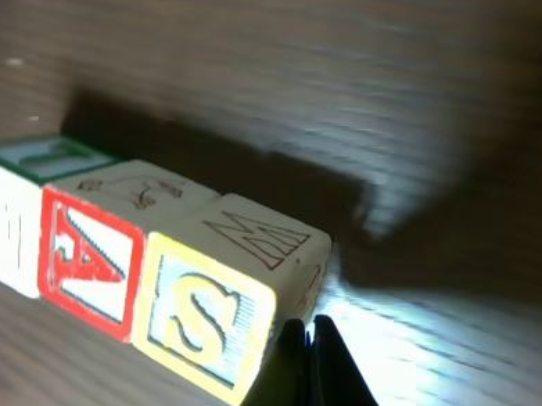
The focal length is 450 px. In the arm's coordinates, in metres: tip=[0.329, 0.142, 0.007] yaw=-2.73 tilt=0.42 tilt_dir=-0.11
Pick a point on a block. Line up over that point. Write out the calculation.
Block: pixel (4, 166)
Spot straight below the gripper: (328, 315)
Gap right in the image ≈ -0.070 m
Gap up in the image ≈ 0.037 m
Image right, in the arm's axes = (cos(yaw), sin(yaw)) = (cos(-2.73), sin(-2.73)) = (-0.916, -0.400)
Image up, in the arm's axes = (-sin(yaw), cos(yaw)) = (0.400, -0.916)
Move = gap right × image right + gap up × image up = -0.070 × (-0.916, -0.400) + 0.037 × (0.400, -0.916) = (0.079, -0.006) m
Goal = tip + move = (0.329, 0.142) + (0.079, -0.006) = (0.408, 0.136) m
Distance to move = √(0.079² + (-0.006)²) = 0.079 m
Lined up already (within 0.02 m)? 0.079 ≥ 0.02, so no
